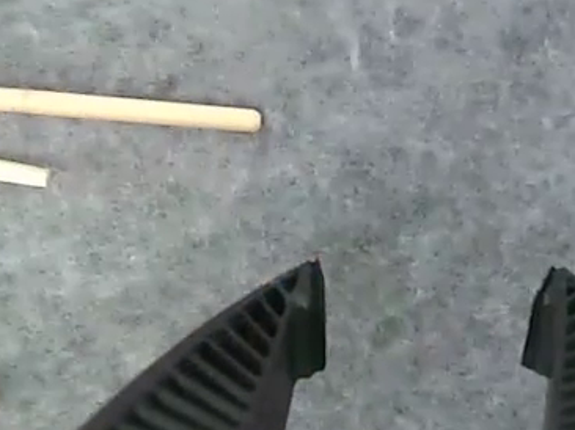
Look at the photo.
- How far away does point <234, 43> sit from the point where this was shot? In millimetres, please.
- 173 millimeters
- So is point <239, 55> further from the camera than 70 millimeters, would you say? Reply YES or NO.
- YES
- Tell me how far it is between point <239, 55> and point <38, 324>. In millimetres, please.
- 76 millimeters
- Estimate how far from the lens point <38, 324> is. In millimetres, please.
- 166 millimeters
- Depth estimate for point <472, 313>, please. In millimetres, please.
- 164 millimeters
- At what distance from the camera does point <321, 350> appear? In millimetres, please.
- 128 millimeters
- please estimate depth for point <179, 244>
In millimetres, please.
- 168 millimeters
- Depth reading at point <183, 38>? In millimetres, please.
- 174 millimeters
